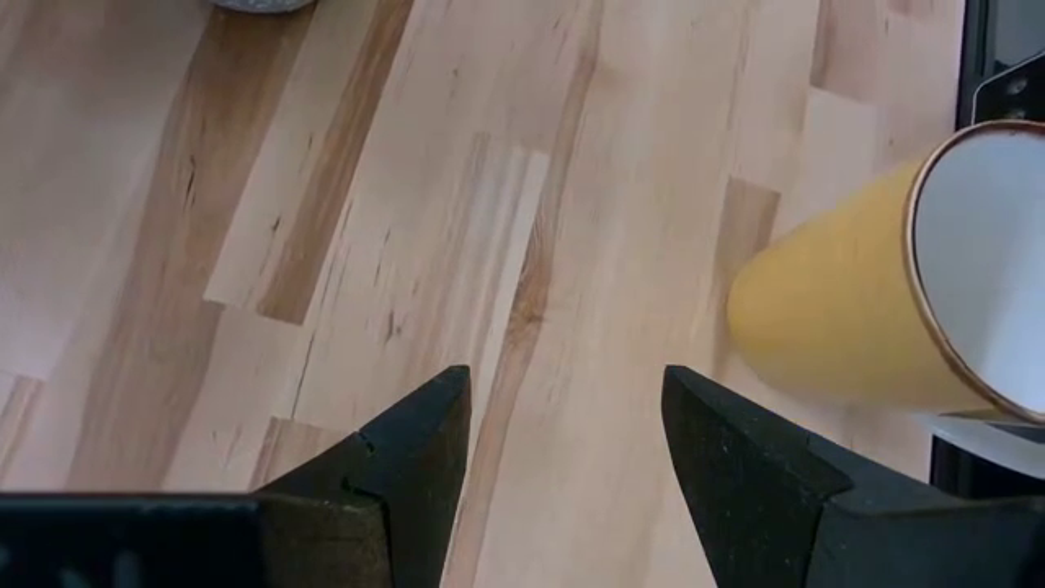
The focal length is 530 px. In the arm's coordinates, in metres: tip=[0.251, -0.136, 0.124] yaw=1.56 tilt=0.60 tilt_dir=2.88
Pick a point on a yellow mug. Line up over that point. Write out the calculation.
Yellow mug: at (866, 294)
Spot straight below the gripper: (500, 407)
Gap right in the image ≈ 0.107 m
Gap up in the image ≈ 0.033 m
Image right, in the arm's axes = (cos(yaw), sin(yaw)) = (cos(1.56), sin(1.56)) = (0.011, 1.000)
Image up, in the arm's axes = (-sin(yaw), cos(yaw)) = (-1.000, 0.011)
Move = gap right * image right + gap up * image up = 0.107 * (0.011, 1.000) + 0.033 * (-1.000, 0.011) = (-0.032, 0.107) m
New position = tip + move = (0.251, -0.136) + (-0.032, 0.107) = (0.219, -0.029) m
Distance to move = sqrt((-0.032)^2 + 0.107^2) = 0.112 m
Lined up already (within 0.02 m)? 0.112 >= 0.02, so no
